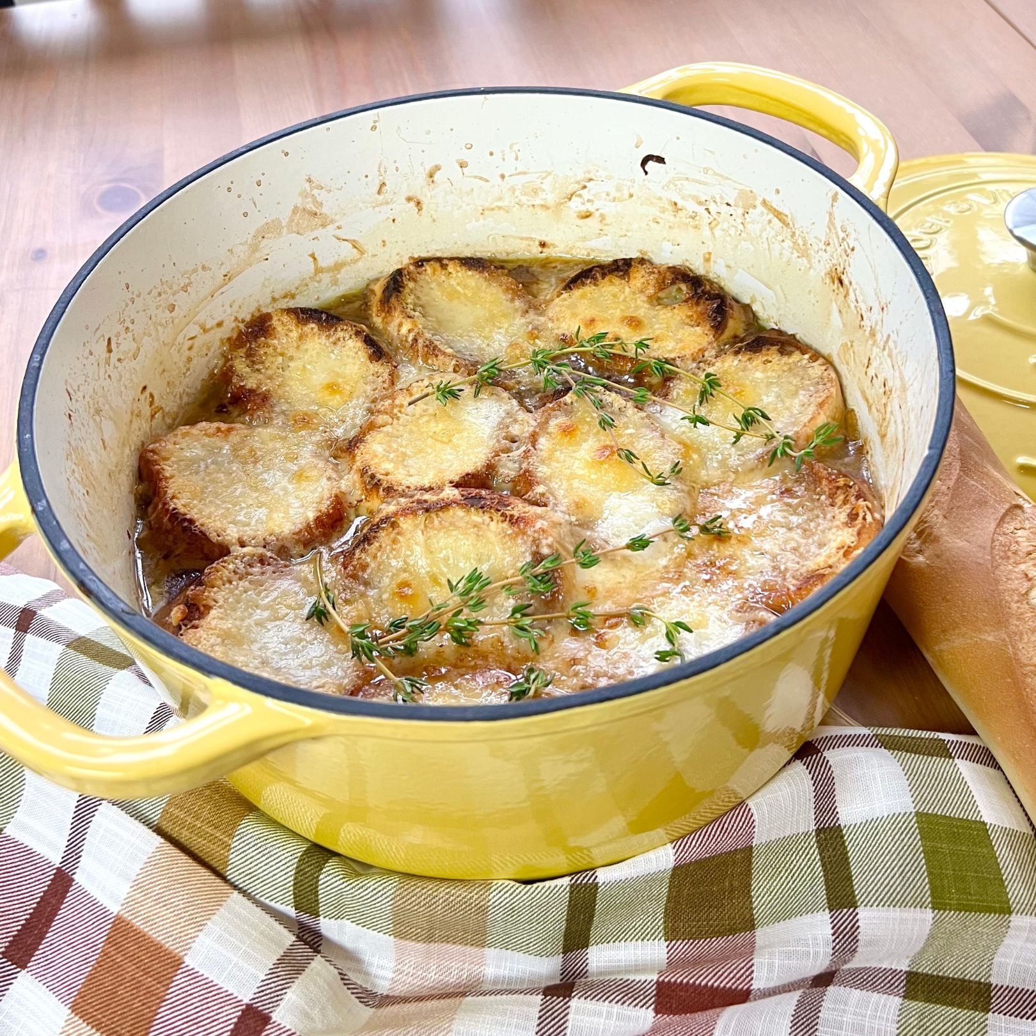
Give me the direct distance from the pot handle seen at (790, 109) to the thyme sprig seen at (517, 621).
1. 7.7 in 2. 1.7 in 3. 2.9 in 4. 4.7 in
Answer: 1
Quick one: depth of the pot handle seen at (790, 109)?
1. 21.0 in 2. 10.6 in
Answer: 1
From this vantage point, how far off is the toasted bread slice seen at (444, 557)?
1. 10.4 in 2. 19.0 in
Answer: 2
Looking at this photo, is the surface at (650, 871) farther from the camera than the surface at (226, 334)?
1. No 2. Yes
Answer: 1
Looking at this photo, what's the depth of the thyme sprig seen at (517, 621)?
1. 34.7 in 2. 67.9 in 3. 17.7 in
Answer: 3
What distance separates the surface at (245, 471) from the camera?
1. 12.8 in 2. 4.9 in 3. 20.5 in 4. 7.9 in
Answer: 3
